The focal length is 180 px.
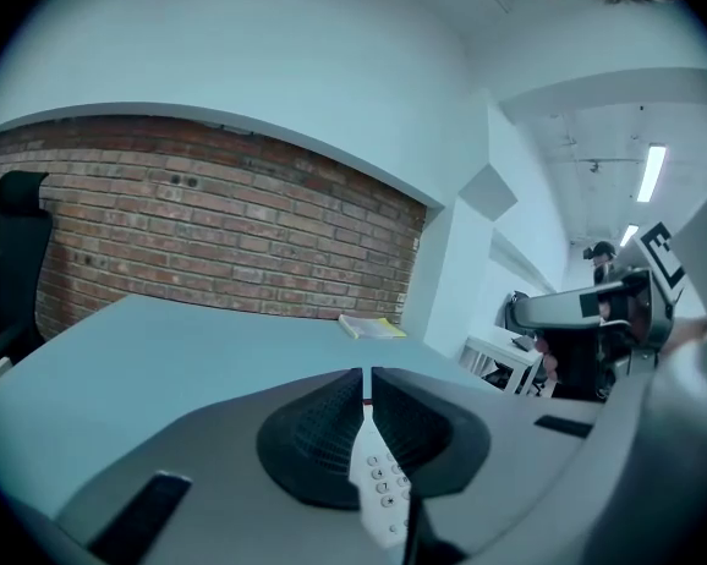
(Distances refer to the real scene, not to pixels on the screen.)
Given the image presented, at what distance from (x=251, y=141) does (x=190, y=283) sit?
1.894 ft

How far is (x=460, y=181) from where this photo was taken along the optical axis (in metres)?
0.741

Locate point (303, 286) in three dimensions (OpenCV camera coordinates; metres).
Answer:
(-0.206, 0.018, 0.756)

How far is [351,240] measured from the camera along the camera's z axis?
2.643ft

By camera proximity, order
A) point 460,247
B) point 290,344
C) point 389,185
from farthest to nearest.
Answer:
point 460,247, point 389,185, point 290,344

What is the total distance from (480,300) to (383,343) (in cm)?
118.9

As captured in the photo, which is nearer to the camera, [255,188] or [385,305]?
[255,188]

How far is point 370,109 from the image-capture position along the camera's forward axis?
0.574 m

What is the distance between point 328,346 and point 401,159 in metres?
0.791

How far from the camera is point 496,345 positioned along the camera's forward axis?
866 millimetres

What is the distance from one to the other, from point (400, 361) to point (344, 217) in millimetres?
612

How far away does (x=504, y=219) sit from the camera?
108.7 centimetres

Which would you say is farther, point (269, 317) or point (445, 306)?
point (445, 306)

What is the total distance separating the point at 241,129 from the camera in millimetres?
512

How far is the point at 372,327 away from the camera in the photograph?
0.820 m

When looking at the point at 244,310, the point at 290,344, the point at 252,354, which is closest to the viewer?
the point at 252,354

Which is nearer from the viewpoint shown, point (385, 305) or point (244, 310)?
point (244, 310)

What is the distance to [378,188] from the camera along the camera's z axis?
805mm

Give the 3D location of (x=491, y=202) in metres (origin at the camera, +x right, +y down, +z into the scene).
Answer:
(0.748, -0.438, 0.811)

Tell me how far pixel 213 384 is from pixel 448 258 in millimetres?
955

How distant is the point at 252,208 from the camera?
61.5cm

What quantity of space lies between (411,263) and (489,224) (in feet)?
1.865

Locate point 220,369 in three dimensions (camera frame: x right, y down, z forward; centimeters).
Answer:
(-29.2, 19.2, 33.9)
